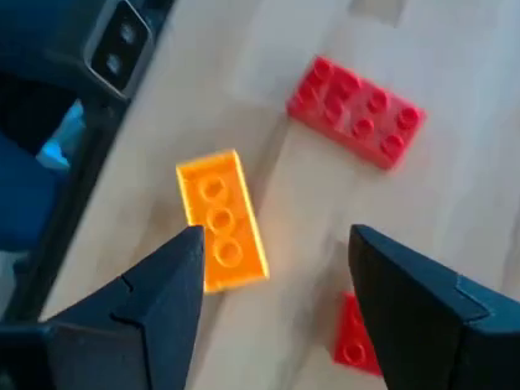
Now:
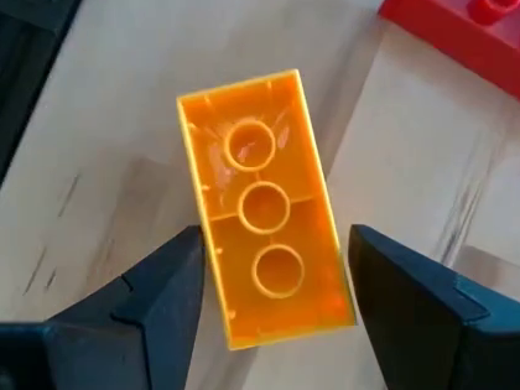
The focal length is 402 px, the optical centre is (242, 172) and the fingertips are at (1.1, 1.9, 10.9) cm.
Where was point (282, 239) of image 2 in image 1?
[231, 237]
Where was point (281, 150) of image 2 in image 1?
[229, 192]
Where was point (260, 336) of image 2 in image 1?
[220, 284]
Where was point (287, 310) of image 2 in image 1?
[234, 272]
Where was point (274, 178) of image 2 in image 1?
[226, 206]
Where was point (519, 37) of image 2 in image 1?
[350, 130]
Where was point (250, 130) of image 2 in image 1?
[214, 182]
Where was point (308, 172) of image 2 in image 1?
[242, 204]
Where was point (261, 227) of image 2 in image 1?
[221, 231]
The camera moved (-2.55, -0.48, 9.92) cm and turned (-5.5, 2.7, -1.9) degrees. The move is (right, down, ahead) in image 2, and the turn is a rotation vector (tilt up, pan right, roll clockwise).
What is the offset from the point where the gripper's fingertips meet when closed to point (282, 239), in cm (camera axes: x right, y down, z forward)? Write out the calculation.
Match in image 1: (231, 237)
Lens distortion: small
Without the rotation = (231, 237) rotated by (5.5, -2.7, 1.9) degrees = (211, 197)
Shift in x = 211 − 282 = -71 px
Pixels from centre = 211 − 242 = -31 px
Depth = (focal length × move right − pixels from centre × move ahead) ÷ shift = (402 × (-2.55) − (-31) × 9.92) ÷ (-71) = (-1025.1 − (-307.52)) ÷ (-71) = -717.58 ÷ (-71) = 10.1 cm
Right of the camera = (x − centre x) × depth ÷ focal length = (282 − 242) × 10.1 ÷ 402 = 1.0 cm
Down from the camera = (y − centre y) × depth ÷ focal length = (239 − 172) × 10.1 ÷ 402 = 1.7 cm
Offset = (right, down, depth) − fingertips = (1.0, 1.7, 10.1) − (1.1, 1.9, 10.9) = (-0.1, -0.2, -0.8) cm
Between the fingers? yes
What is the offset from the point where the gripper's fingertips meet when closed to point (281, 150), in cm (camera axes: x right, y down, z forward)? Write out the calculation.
Match in image 1: (229, 192)
Lens distortion: small
Without the rotation = (229, 192) rotated by (5.5, -2.7, 1.9) degrees = (210, 153)
Shift in x = 210 − 281 = -71 px
Pixels from centre = 210 − 242 = -32 px
Depth = (focal length × move right − pixels from centre × move ahead) ÷ shift = (402 × (-2.55) − (-32) × 9.92) ÷ (-71) = (-1025.1 − (-317.44)) ÷ (-71) = -707.66 ÷ (-71) = 10.0 cm
Right of the camera = (x − centre x) × depth ÷ focal length = (281 − 242) × 10.0 ÷ 402 = 1.0 cm
Down from the camera = (y − centre y) × depth ÷ focal length = (150 − 172) × 10.0 ÷ 402 = -0.5 cm
Offset = (right, down, depth) − fingertips = (1.0, -0.5, 10.0) − (1.1, 1.9, 10.9) = (-0.1, -2.4, -0.9) cm
Between the fingers? no
